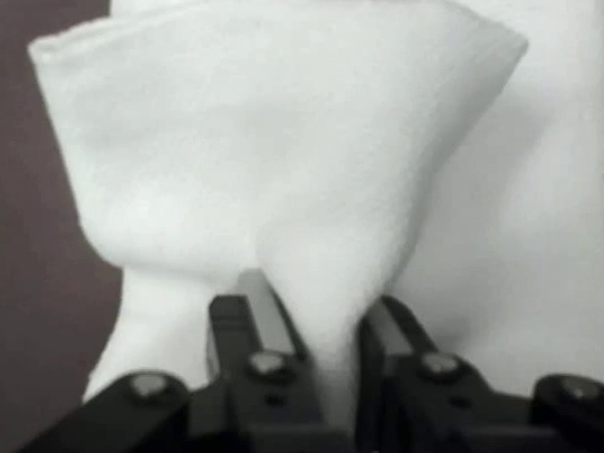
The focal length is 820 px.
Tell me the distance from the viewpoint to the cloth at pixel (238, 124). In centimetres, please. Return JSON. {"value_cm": 15.5}
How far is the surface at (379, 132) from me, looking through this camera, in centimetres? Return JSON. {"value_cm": 14.7}
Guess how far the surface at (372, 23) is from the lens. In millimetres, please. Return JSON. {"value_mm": 147}
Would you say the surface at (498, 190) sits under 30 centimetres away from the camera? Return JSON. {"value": true}
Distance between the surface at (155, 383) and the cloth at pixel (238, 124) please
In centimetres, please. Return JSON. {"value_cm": 5.7}
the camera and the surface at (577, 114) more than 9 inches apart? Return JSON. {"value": false}
